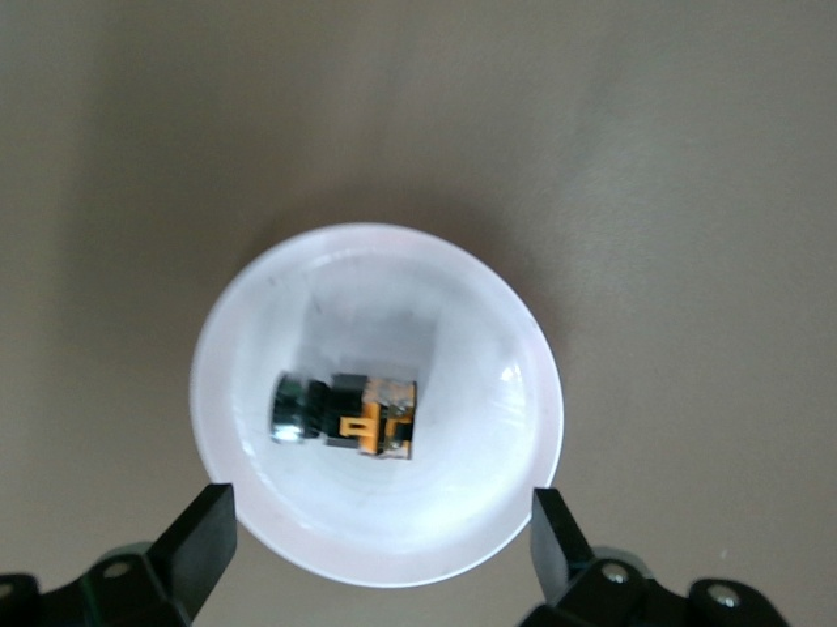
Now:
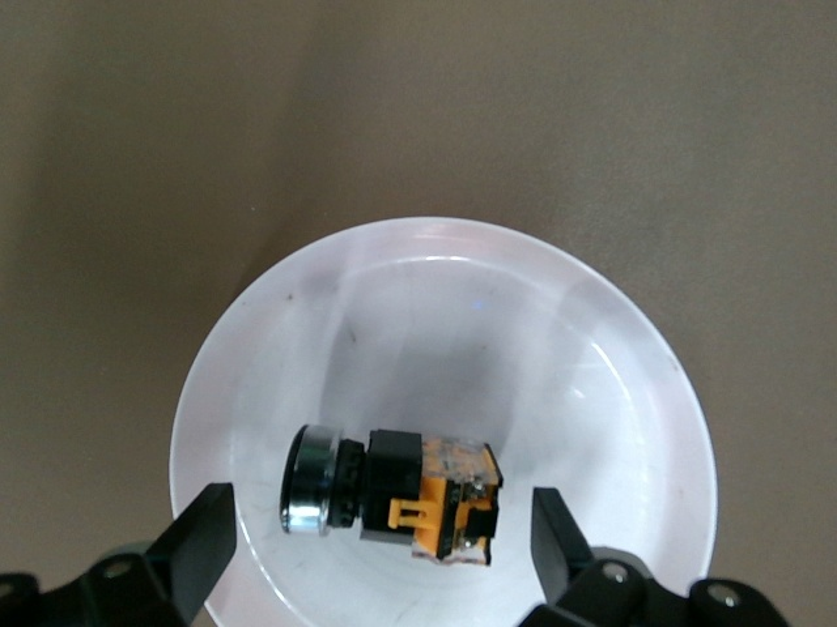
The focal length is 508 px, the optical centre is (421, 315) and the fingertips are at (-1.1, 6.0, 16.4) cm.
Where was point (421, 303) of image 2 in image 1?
[366, 283]
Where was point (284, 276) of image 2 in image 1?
[266, 267]
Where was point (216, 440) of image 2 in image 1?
[223, 385]
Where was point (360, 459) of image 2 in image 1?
[322, 392]
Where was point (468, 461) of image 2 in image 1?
[397, 392]
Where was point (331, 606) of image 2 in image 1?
[313, 499]
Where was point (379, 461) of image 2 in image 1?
[334, 393]
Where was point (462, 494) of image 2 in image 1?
[390, 413]
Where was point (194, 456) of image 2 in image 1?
[208, 398]
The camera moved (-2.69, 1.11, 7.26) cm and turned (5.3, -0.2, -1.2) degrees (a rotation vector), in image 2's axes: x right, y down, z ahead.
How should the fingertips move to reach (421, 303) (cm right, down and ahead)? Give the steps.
Match in image 1: (366, 283)
Lens distortion: small
Corrected for the turn = (366, 283) rotated by (-5.3, 0.2, 1.2) degrees = (368, 329)
Parallax in x = 368 - 421 = -53 px
Pixels from centre = 368 - 421 = -53 px
Depth = (focal length * move right - pixels from centre * move ahead) / parallax = (508 * (-2.69) - (-53) * 7.26) / (-53) = (-1366.52 - (-384.78)) / (-53) = -981.74 / (-53) = 18.5 cm
Right of the camera = (x - centre x) * depth / focal length = (421 - 421) * 18.5 / 508 = 0.0 cm
Down from the camera = (y - centre y) * depth / focal length = (303 - 315) * 18.5 / 508 = -0.4 cm
Offset = (right, down, depth) - fingertips = (0.0, -0.4, 18.5) - (-1.1, 6.0, 16.4) = (1.1, -6.4, 2.1) cm
Is that point where the fingertips would close? no
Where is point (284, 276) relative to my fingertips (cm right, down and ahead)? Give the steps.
Match in image 1: (266, 267)
Lens distortion: small
Corrected for the turn = (266, 267) rotated by (-5.3, 0.2, 1.2) degrees = (269, 311)
Parallax in y = 311 - 276 = 35 px
Pixels from centre = 311 - 315 = -4 px
Depth = (focal length * move down - pixels from centre * move ahead) / parallax = (508 * 1.11 - (-4) * 7.26) / 35 = (563.88 - (-29.04)) / 35 = 592.92 / 35 = 16.9 cm
Right of the camera = (x - centre x) * depth / focal length = (284 - 421) * 16.9 / 508 = -4.6 cm
Down from the camera = (y - centre y) * depth / focal length = (276 - 315) * 16.9 / 508 = -1.3 cm
Offset = (right, down, depth) - fingertips = (-4.6, -1.3, 16.9) - (-1.1, 6.0, 16.4) = (-3.5, -7.3, 0.5) cm
Is that point where the fingertips would close? no
